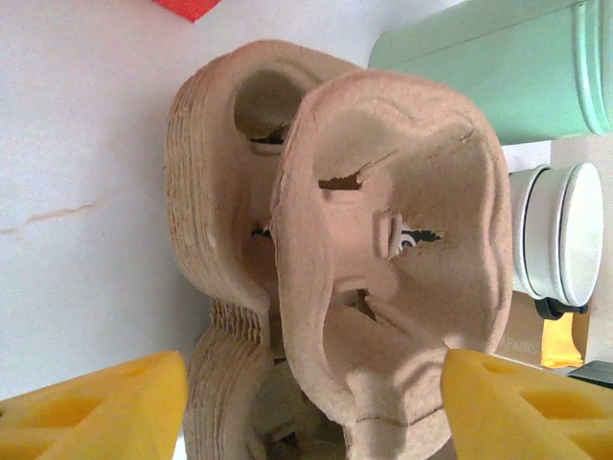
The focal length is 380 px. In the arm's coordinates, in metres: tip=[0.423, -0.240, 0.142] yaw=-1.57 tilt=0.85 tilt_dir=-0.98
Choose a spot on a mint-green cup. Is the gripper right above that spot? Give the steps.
Mint-green cup: at (531, 59)
Going straight down, the gripper lands at: (299, 364)
Offset right in the image ≈ 0.171 m
Offset up in the image ≈ 0.127 m
Image right, in the arm's axes = (cos(yaw), sin(yaw)) = (cos(-1.57), sin(-1.57)) = (0.001, -1.000)
Image up, in the arm's axes = (-sin(yaw), cos(yaw)) = (1.000, 0.001)
Move = offset right * image right + offset up * image up = 0.171 * (0.001, -1.000) + 0.127 * (1.000, 0.001) = (0.127, -0.171) m
New position = tip + move = (0.423, -0.240) + (0.127, -0.171) = (0.550, -0.411) m
Length of the move = sqrt(0.127^2 + (-0.171)^2) = 0.213 m
Lined up (within 0.02 m)? 0.213 >= 0.02, so no
